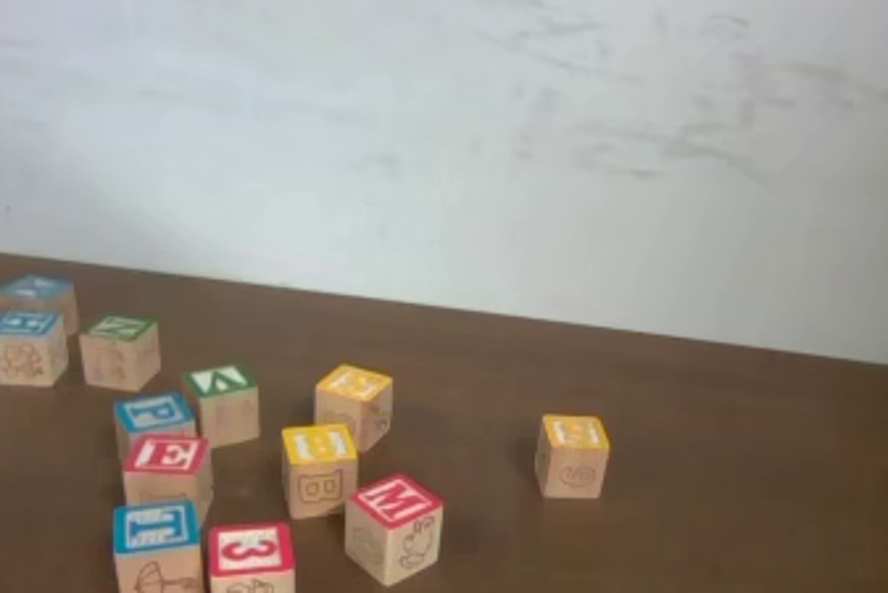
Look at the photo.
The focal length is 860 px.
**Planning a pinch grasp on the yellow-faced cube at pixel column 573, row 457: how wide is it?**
3.5 cm

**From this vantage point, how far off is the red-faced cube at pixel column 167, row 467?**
36.4 cm

